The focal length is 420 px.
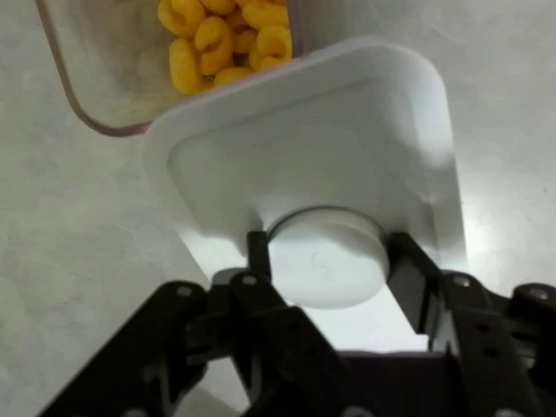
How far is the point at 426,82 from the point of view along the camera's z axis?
136 millimetres

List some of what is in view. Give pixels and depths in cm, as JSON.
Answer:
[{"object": "raised button", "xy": [329, 260], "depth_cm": 17.1}]

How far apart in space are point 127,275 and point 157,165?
250 mm

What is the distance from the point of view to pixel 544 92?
292 mm

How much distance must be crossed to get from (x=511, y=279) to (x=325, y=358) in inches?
11.62

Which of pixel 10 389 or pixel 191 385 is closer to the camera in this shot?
pixel 191 385

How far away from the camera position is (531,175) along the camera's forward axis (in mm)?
306

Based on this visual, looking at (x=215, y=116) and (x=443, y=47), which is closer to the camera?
(x=215, y=116)

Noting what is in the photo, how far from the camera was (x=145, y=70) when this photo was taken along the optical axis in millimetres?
321

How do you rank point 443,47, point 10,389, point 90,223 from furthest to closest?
point 10,389, point 90,223, point 443,47

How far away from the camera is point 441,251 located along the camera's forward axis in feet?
0.578

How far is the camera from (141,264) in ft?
1.227

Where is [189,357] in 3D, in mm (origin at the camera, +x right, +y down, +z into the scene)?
(-24, 40, 113)

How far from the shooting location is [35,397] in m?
0.442

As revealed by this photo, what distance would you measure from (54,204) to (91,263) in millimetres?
62

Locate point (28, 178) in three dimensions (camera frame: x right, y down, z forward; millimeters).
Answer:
(-221, -26, 365)

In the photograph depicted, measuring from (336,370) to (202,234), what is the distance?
0.362ft

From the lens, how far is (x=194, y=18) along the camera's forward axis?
0.820 feet
